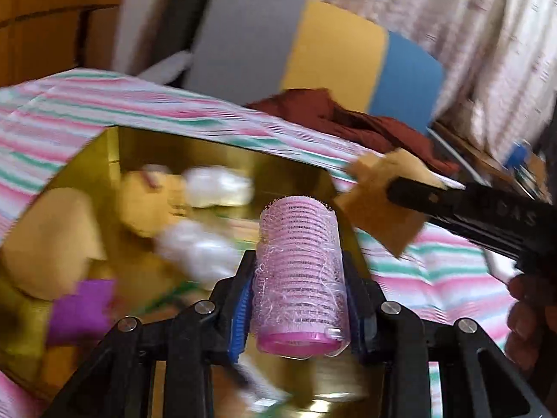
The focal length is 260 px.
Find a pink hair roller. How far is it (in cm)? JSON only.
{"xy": [299, 285], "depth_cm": 8.8}
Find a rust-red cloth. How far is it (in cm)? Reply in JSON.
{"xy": [313, 108], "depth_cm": 65.1}
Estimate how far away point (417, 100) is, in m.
1.10
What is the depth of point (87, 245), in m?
0.14
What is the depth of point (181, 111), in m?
0.41
